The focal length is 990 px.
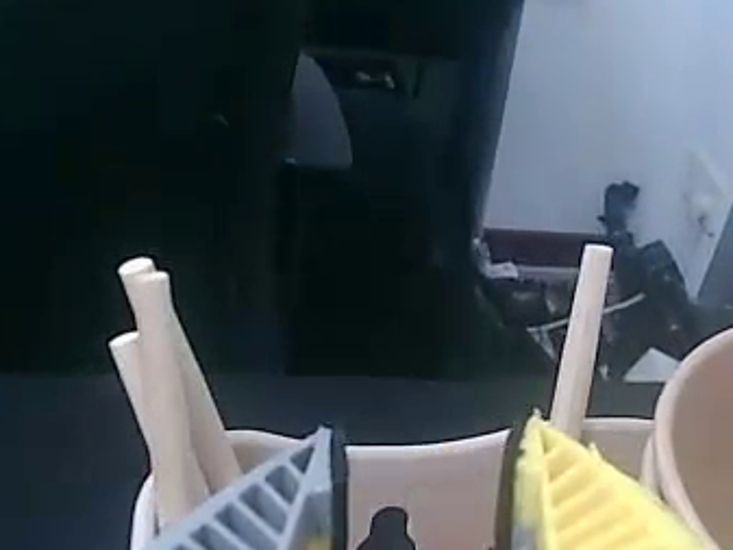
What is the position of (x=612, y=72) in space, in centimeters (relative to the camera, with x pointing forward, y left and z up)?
(145.7, -36.6, 30.2)

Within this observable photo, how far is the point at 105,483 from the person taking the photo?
0.375 metres

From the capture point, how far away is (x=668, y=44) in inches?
55.37

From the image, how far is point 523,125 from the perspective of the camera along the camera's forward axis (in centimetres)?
154.4

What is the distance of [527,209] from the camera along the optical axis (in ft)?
5.263

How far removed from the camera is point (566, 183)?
5.119 ft

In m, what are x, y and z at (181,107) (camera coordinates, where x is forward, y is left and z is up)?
(0.543, 0.098, 0.090)

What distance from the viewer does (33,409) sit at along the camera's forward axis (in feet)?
1.324

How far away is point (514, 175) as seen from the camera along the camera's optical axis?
5.197ft

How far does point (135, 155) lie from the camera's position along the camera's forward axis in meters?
0.548

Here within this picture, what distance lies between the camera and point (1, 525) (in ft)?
1.163

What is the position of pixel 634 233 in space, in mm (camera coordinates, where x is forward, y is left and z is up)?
(1539, -423, 66)

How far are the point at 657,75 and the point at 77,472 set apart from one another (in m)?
1.237
